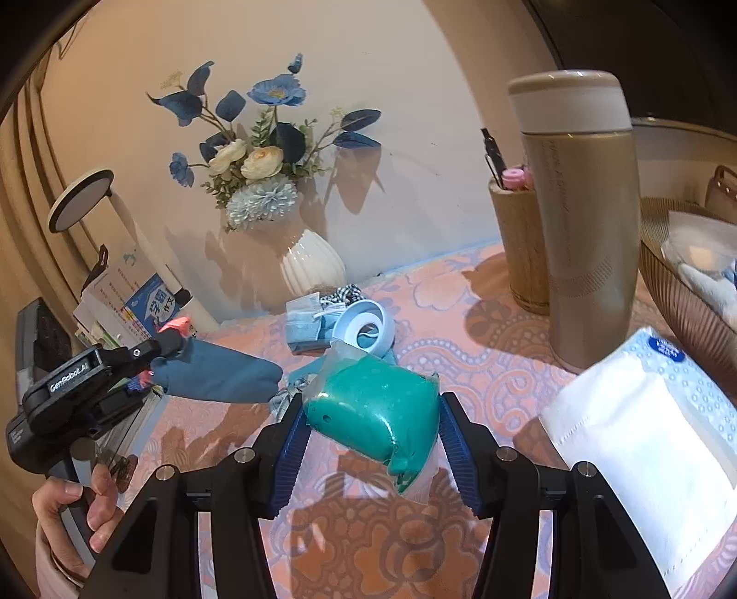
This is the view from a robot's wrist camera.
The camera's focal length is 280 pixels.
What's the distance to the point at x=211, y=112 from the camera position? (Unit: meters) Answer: Somewhere near 0.257 m.
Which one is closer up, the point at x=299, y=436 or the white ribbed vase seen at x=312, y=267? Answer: The point at x=299, y=436 is nearer.
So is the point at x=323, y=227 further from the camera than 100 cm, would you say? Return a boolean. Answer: false
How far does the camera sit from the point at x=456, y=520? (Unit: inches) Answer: Roughly 5.6 in from the viewpoint.
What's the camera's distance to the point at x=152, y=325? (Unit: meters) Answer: The depth is 0.482 m.
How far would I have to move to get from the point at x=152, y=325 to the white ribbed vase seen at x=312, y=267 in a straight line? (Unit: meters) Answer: Approximately 0.414 m.
